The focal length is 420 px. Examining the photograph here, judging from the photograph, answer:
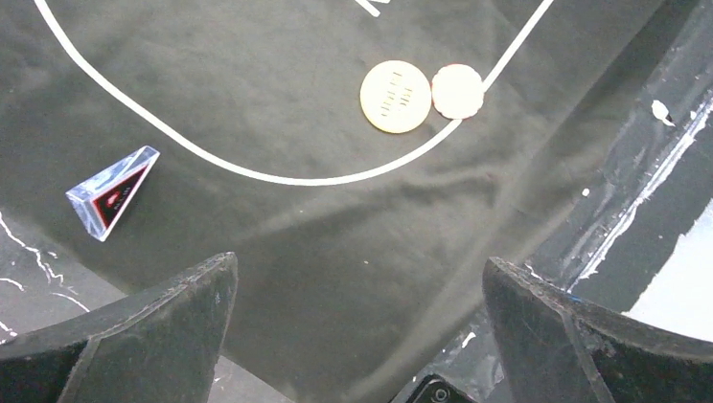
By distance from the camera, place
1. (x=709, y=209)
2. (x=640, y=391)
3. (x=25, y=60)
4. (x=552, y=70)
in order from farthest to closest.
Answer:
(x=709, y=209)
(x=552, y=70)
(x=25, y=60)
(x=640, y=391)

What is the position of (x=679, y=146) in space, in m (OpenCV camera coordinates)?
(0.265, -0.045, 0.332)

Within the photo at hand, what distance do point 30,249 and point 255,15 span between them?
0.219 meters

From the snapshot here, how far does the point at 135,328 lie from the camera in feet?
0.279

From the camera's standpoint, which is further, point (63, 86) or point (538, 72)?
point (538, 72)

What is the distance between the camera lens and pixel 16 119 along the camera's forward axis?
0.273 meters

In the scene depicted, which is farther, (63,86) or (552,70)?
(552,70)

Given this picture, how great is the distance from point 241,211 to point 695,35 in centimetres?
38.3

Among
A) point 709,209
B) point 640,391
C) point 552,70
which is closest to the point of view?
point 640,391

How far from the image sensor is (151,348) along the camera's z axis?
0.091 meters

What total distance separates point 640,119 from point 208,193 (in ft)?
1.113

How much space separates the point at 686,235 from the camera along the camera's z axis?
33.7 cm

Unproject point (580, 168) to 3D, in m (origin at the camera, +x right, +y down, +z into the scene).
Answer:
(0.177, -0.026, 0.323)

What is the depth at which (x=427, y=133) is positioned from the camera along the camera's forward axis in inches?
12.04

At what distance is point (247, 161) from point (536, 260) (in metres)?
0.233

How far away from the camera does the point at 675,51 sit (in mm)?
328

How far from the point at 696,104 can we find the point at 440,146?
22.2 centimetres

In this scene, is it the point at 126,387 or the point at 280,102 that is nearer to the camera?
the point at 126,387

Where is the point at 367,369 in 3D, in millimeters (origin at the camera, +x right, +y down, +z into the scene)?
(9, 128, 311)

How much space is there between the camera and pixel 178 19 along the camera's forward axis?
0.282 metres

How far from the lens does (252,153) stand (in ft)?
0.959

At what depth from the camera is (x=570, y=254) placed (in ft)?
1.072

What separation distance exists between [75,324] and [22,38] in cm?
27.7
